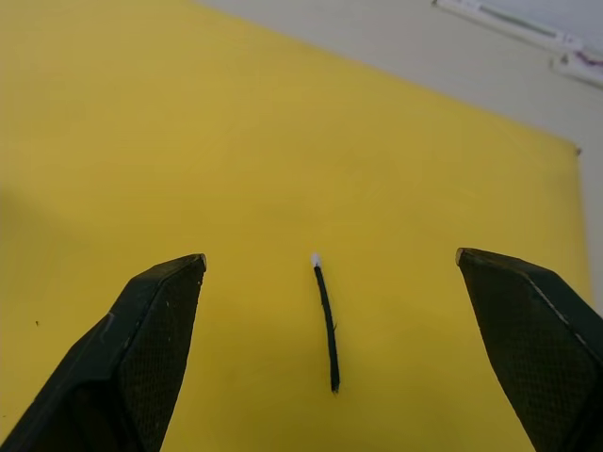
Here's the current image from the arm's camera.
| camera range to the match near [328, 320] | 151 millimetres. |
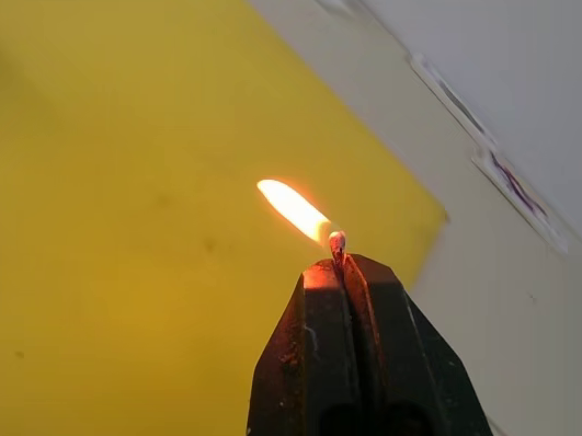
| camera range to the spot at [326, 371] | 61 millimetres. |
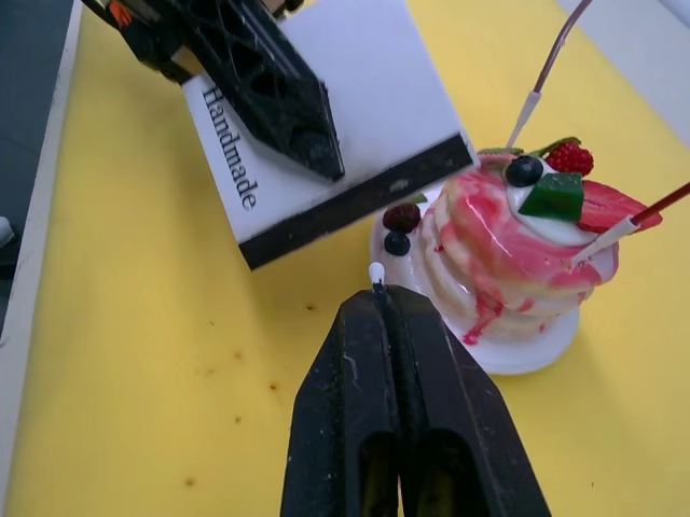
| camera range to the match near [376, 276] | 102 millimetres. |
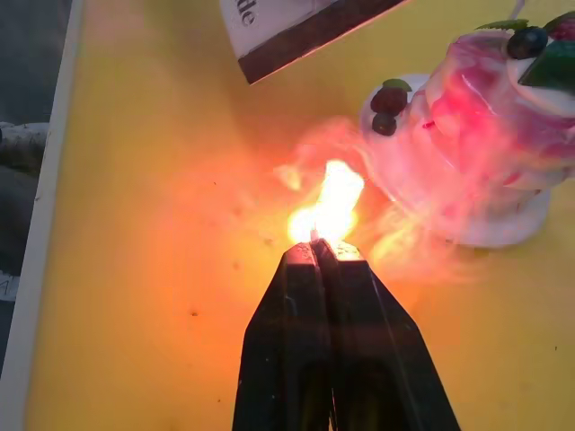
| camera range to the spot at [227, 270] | 167 millimetres. |
